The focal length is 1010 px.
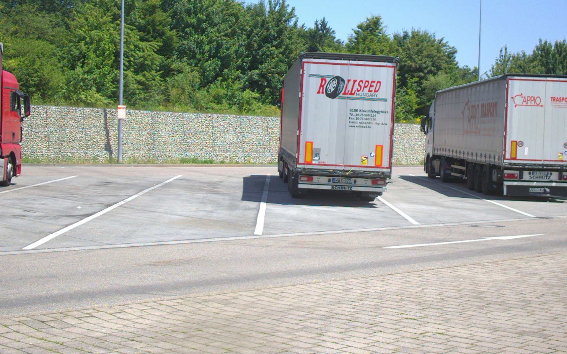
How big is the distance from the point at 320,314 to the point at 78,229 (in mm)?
10735

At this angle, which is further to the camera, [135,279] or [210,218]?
[210,218]

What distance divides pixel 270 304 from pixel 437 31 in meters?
67.5

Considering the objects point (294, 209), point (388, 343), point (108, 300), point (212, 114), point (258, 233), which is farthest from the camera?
point (212, 114)

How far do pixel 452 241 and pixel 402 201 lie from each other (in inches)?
466

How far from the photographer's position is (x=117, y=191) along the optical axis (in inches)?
1124

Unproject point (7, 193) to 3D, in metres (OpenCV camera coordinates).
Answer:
(-7.12, 0.53, 26.28)

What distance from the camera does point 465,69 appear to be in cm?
7363

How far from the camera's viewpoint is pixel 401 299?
9.70m

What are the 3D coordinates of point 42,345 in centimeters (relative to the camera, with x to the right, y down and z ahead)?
(-171, 121, 720)

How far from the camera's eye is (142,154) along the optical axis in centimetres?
4929

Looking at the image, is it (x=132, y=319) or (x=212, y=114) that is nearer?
(x=132, y=319)

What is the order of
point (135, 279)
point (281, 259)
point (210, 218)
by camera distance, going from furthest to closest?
point (210, 218) > point (281, 259) > point (135, 279)

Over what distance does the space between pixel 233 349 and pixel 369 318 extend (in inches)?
71.9

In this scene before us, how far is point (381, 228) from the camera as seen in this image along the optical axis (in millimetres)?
21241

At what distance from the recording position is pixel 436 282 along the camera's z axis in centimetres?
1105

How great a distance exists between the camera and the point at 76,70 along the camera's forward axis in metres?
50.4

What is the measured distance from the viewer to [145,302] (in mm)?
9932

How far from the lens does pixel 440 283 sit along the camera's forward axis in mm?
11004

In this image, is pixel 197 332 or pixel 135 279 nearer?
pixel 197 332

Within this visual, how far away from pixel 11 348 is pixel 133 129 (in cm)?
4257

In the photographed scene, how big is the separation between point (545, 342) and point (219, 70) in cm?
4970

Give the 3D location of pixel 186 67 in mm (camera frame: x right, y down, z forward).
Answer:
(-5124, -5699, 54616)
